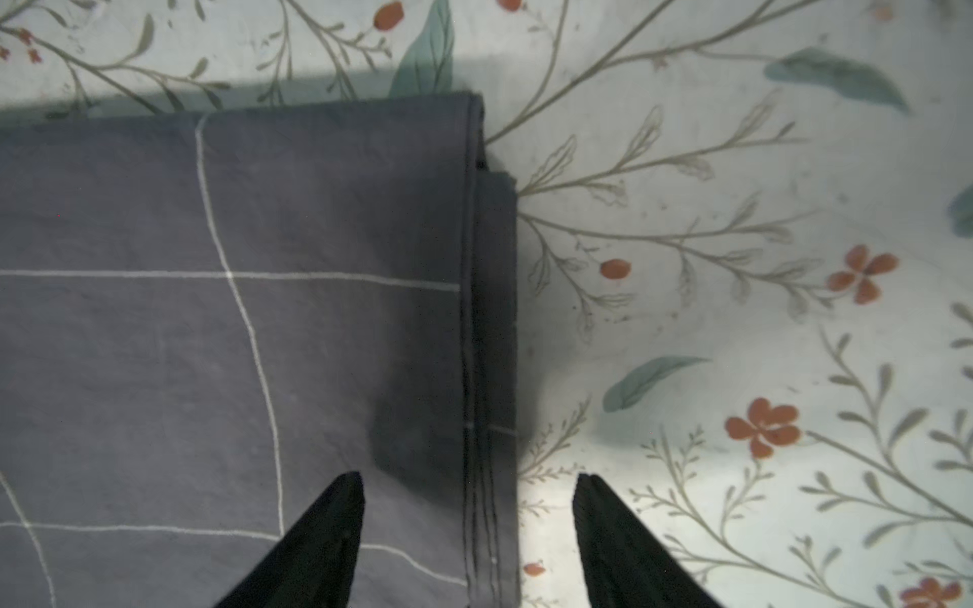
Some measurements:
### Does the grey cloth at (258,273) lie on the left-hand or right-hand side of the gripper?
Confirmed: left.

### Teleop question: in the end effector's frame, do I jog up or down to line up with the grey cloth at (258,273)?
Go up.

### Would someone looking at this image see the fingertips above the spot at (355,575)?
Yes.

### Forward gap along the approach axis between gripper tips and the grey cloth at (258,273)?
Around 0.021 m forward.

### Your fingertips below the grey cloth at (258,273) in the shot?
Yes.

